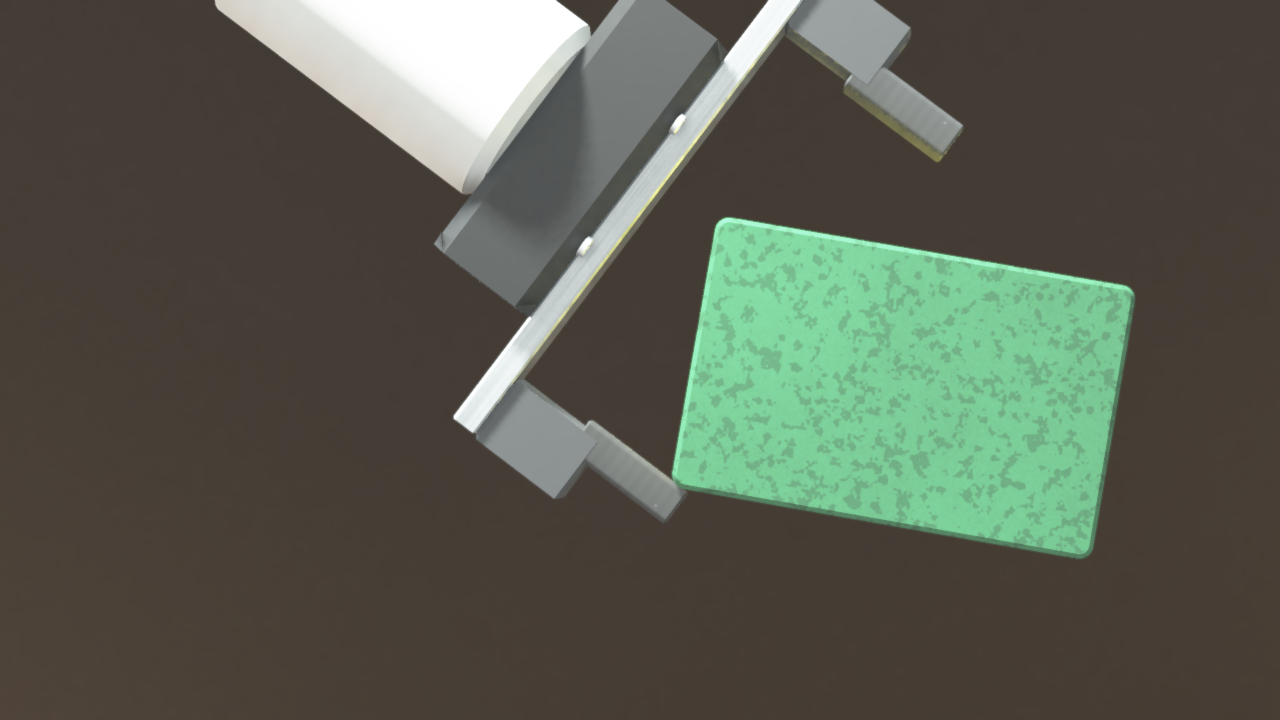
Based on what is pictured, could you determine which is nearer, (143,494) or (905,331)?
(905,331)

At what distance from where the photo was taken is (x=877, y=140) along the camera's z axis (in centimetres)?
85.6

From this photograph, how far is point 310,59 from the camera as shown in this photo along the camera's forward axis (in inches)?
23.69

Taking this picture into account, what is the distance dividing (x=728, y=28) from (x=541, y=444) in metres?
0.21

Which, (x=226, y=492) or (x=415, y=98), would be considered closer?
(x=415, y=98)

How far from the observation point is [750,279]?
23.23 inches

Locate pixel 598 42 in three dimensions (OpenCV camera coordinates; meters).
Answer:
(-0.009, -0.070, 0.600)

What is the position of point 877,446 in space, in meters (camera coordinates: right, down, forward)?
(0.051, 0.019, 0.587)

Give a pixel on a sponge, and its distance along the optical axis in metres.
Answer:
(904, 387), 0.588 metres

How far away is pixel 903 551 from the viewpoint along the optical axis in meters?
1.19

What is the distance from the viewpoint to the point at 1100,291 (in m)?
0.59

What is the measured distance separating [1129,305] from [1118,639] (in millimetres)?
828

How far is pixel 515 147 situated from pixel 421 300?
268 mm

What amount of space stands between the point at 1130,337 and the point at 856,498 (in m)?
0.49

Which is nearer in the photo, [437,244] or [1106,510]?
[437,244]

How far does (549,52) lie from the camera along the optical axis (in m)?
0.59

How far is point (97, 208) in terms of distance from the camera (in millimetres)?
762

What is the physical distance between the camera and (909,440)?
587mm
